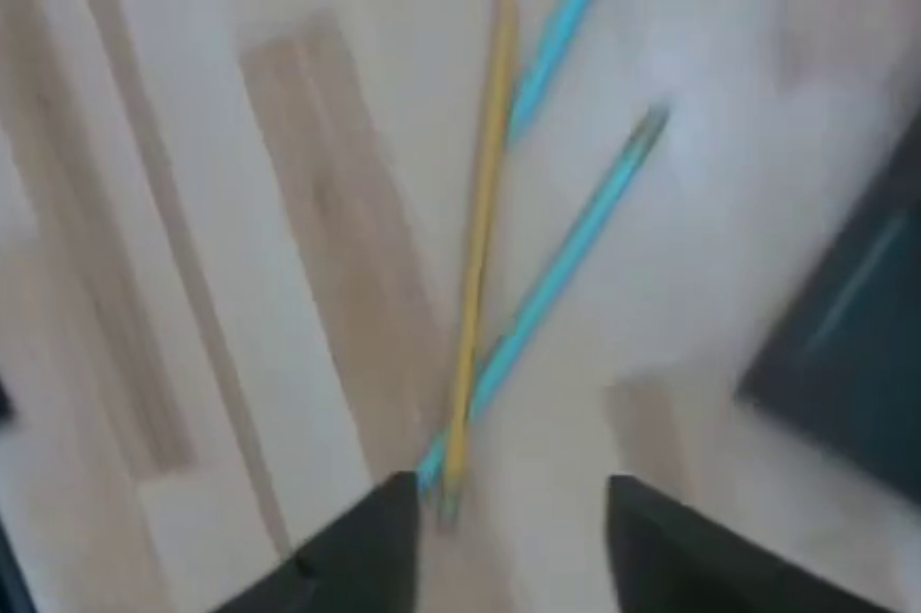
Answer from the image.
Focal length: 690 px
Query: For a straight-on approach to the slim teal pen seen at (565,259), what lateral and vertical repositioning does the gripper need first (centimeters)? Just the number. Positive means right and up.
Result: [2.9, 1.2]
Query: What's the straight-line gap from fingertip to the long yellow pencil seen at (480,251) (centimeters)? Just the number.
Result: 14.6
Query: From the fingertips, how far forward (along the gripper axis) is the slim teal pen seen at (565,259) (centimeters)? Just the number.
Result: 14.5
